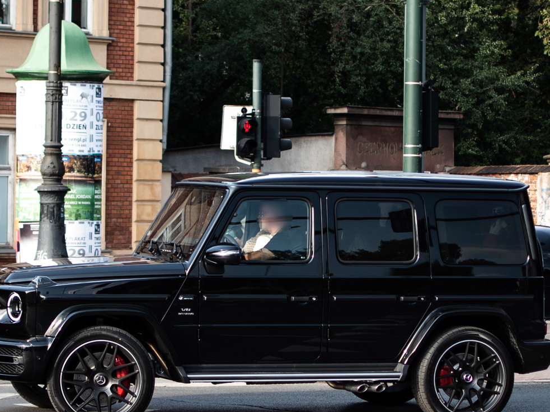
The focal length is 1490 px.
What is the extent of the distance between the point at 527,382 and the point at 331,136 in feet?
55.7

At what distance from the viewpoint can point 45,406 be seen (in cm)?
1191

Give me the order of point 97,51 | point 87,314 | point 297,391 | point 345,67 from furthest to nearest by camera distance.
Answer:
point 345,67 > point 97,51 > point 297,391 > point 87,314

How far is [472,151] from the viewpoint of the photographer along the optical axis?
123ft

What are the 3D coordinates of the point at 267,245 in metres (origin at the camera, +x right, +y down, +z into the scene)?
(-0.06, 0.29, 11.04)

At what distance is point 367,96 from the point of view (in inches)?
1487

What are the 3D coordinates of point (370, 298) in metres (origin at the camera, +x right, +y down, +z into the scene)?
(0.72, 0.69, 11.18)

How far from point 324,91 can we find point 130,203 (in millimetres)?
10535

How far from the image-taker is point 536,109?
40.8 metres

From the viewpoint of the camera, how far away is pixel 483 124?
37667 mm

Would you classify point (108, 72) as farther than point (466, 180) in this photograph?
Yes

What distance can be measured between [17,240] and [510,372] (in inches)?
452

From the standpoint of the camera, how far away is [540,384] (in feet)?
46.9

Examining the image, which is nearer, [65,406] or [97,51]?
[65,406]

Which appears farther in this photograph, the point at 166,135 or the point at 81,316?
the point at 166,135

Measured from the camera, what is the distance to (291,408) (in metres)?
12.4

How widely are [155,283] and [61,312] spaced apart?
0.71 metres

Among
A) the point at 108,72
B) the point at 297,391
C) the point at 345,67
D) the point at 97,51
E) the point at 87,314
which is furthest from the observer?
the point at 345,67

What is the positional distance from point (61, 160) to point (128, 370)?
8.69 m

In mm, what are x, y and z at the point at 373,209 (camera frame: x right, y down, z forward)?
(744, 31, 11307)

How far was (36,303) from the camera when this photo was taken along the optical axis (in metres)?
10.5

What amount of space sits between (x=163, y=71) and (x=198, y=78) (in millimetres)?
7876

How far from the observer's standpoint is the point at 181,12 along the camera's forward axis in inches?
1547
